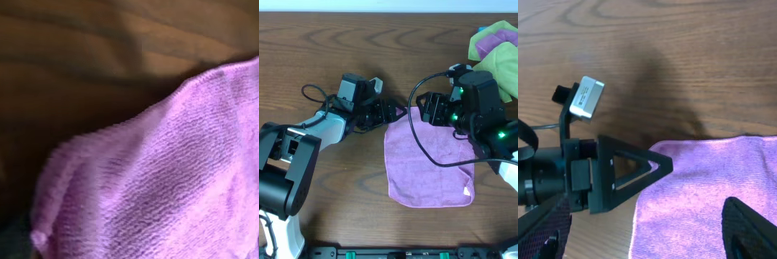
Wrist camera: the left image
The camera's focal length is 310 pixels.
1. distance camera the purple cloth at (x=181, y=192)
0.142 m.
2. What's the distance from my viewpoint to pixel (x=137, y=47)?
0.132 m.
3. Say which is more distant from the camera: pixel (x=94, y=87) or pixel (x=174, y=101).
Pixel (x=174, y=101).
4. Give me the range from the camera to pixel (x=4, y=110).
0.094 m.
